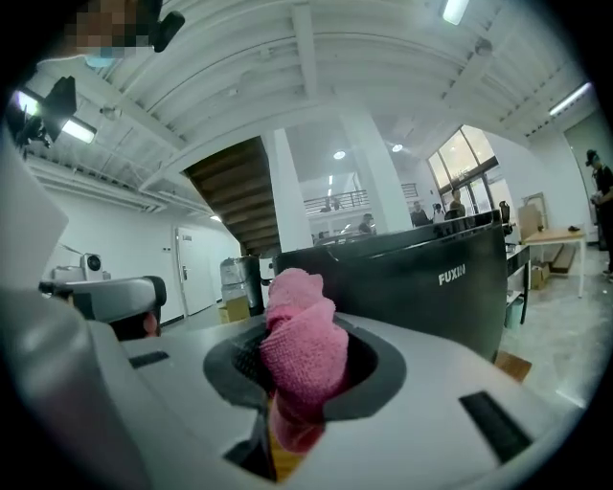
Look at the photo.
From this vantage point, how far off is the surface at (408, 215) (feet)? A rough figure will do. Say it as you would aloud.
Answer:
three feet
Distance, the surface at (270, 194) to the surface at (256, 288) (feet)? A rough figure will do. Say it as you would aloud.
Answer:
five feet
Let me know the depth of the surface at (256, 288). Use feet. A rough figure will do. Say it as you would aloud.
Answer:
seven feet
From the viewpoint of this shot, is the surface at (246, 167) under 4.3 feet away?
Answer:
no
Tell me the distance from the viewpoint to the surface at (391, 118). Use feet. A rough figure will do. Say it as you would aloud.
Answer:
eleven feet
